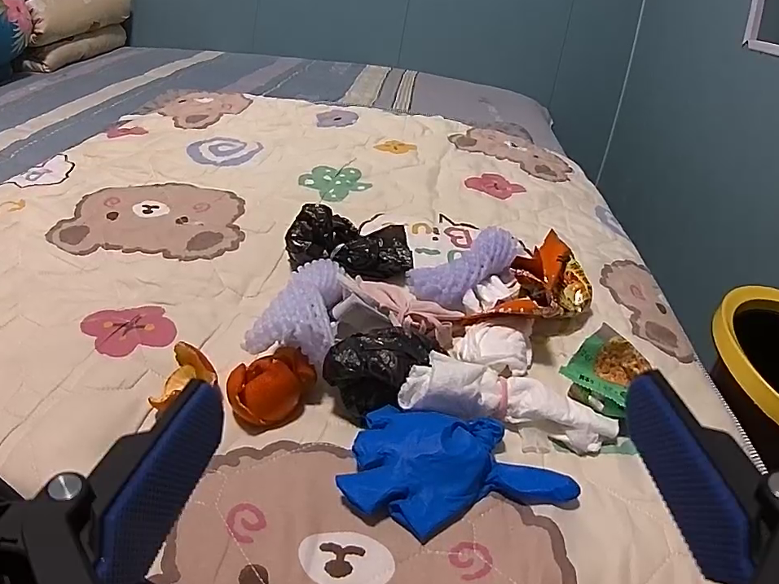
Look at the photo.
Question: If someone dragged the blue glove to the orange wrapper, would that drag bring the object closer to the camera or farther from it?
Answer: farther

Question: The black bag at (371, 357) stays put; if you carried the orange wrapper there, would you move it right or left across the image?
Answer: left

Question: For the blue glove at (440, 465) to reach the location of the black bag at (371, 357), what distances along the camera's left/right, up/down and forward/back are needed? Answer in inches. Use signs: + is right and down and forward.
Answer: [-1.6, -2.0, +1.9]

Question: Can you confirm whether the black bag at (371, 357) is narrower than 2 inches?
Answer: No.

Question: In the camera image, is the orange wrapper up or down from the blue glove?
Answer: up

